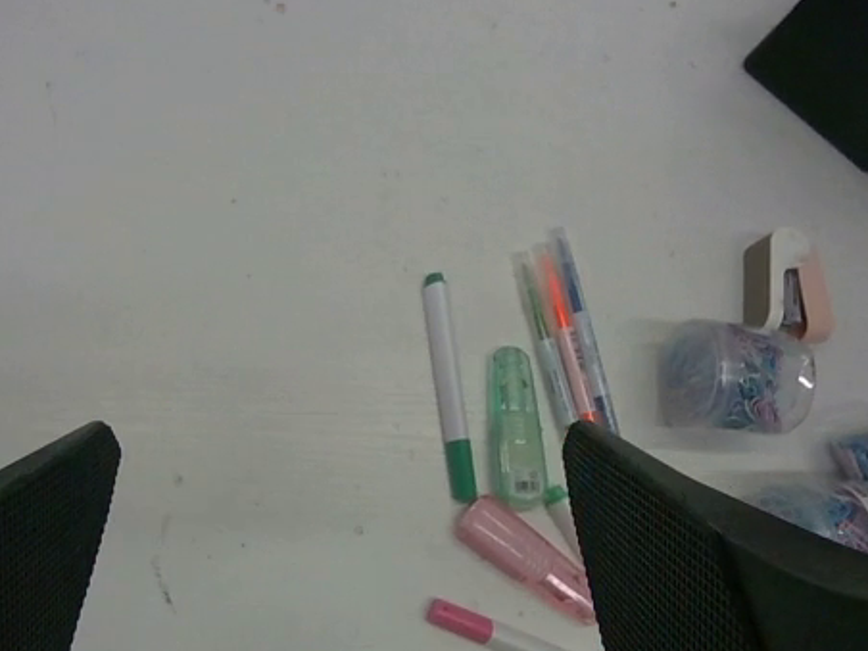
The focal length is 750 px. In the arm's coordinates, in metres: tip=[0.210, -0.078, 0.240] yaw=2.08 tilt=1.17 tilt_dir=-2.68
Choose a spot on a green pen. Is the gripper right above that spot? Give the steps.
Green pen: at (446, 386)
Spot straight below the gripper: (295, 554)
Error right in the picture ≈ 0.076 m
Error up in the picture ≈ 0.086 m
Picture right, in the arm's axes = (cos(yaw), sin(yaw)) = (cos(2.08), sin(2.08)) = (-0.487, 0.873)
Picture up, in the arm's axes = (-sin(yaw), cos(yaw)) = (-0.873, -0.487)
Move = error right × picture right + error up × picture up = 0.076 × (-0.487, 0.873) + 0.086 × (-0.873, -0.487) = (-0.112, 0.024) m
New position = tip + move = (0.210, -0.078) + (-0.112, 0.024) = (0.098, -0.054) m
Distance to move = √((-0.112)² + 0.024²) = 0.115 m
Lined up (within 0.02 m)? 0.115 ≥ 0.02, so no
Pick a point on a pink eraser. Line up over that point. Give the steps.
Pink eraser: at (788, 283)
Spot straight below the gripper: (295, 554)
Error right in the picture ≈ 0.273 m
Error up in the picture ≈ 0.151 m
Picture right, in the arm's axes = (cos(yaw), sin(yaw)) = (cos(2.08), sin(2.08)) = (-0.487, 0.873)
Picture up, in the arm's axes = (-sin(yaw), cos(yaw)) = (-0.873, -0.487)
Move = error right × picture right + error up × picture up = 0.273 × (-0.487, 0.873) + 0.151 × (-0.873, -0.487) = (-0.265, 0.165) m
New position = tip + move = (0.210, -0.078) + (-0.265, 0.165) = (-0.055, 0.087) m
Distance to move = √((-0.265)² + 0.165²) = 0.312 m
Lined up before the move (within 0.02 m)? 0.312 ≥ 0.02, so no
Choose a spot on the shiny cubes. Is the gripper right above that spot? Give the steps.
Shiny cubes: at (738, 371)
Spot straight below the gripper: (295, 554)
Error right in the picture ≈ 0.215 m
Error up in the picture ≈ 0.087 m
Picture right, in the arm's axes = (cos(yaw), sin(yaw)) = (cos(2.08), sin(2.08)) = (-0.487, 0.873)
Picture up, in the arm's axes = (-sin(yaw), cos(yaw)) = (-0.873, -0.487)
Move = error right × picture right + error up × picture up = 0.215 × (-0.487, 0.873) + 0.087 × (-0.873, -0.487) = (-0.181, 0.145) m
New position = tip + move = (0.210, -0.078) + (-0.181, 0.145) = (0.029, 0.067) m
Distance to move = √((-0.181)² + 0.145²) = 0.232 m
Lined up (within 0.02 m)? 0.232 ≥ 0.02, so no
